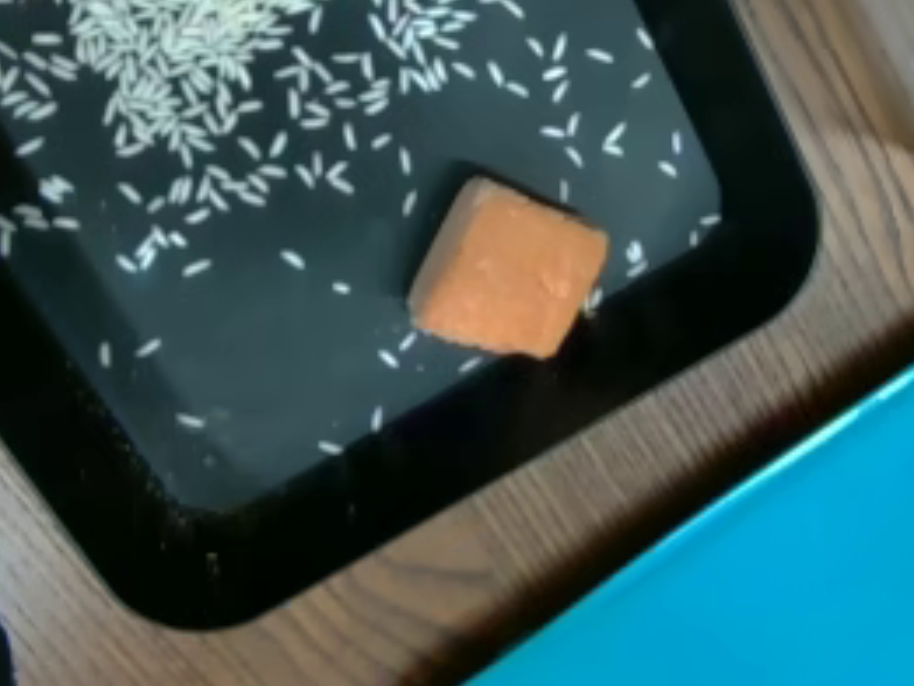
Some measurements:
Do you know how wide the orange cube near <516, 260> is? Reply in plain English.

I'd estimate 4.0cm.

